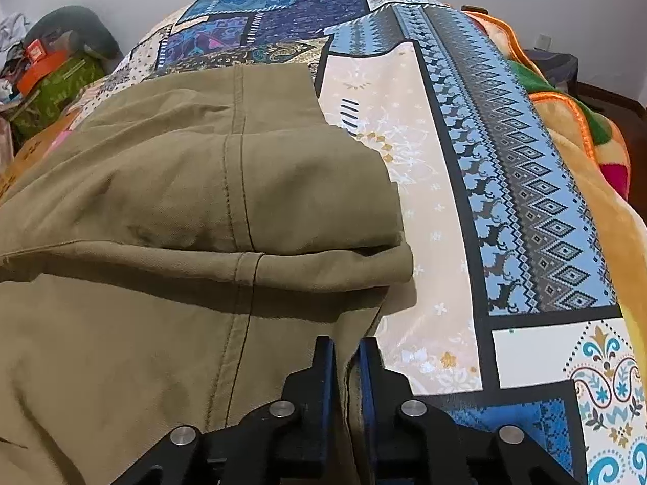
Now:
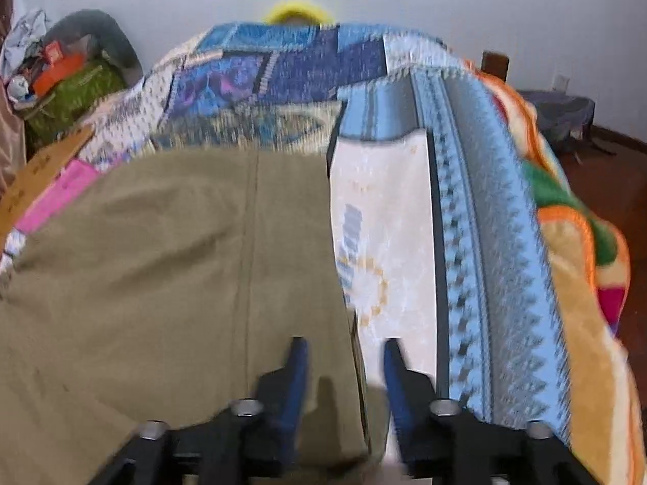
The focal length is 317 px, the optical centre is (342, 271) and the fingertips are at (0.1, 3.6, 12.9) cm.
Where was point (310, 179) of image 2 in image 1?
[295, 79]
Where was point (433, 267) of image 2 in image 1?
[435, 131]
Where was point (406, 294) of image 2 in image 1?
[411, 153]
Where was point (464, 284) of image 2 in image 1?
[469, 138]
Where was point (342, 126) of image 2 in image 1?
[332, 48]
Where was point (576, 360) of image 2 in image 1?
[596, 209]
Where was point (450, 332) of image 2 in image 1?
[463, 174]
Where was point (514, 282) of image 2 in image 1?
[518, 139]
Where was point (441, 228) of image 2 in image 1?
[437, 104]
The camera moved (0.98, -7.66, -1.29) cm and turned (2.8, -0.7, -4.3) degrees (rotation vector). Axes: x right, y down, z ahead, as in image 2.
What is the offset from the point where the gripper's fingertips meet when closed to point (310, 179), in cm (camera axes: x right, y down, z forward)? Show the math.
In image 1: (295, 79)
Lens distortion: too large to triangulate
Depth by eye ≈ 25.8 cm
Right of the camera ≈ -2.7 cm
Down from the camera ≈ -7.8 cm
From the fingertips = (right, down, depth) - fingertips = (-2.7, -7.8, 25.8) - (0.1, 3.6, 12.9) = (-2.8, -11.4, 12.9) cm
Would the fingertips close on that exact spot? no
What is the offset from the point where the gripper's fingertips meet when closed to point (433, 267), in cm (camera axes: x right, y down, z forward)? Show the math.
In image 1: (435, 131)
Lens distortion: too large to triangulate
Depth by eye ≈ 21.0 cm
Right of the camera ≈ 6.2 cm
Down from the camera ≈ -0.3 cm
From the fingertips = (right, down, depth) - fingertips = (6.2, -0.3, 21.0) - (0.1, 3.6, 12.9) = (6.1, -3.9, 8.1) cm
Would the fingertips close on that exact spot? no
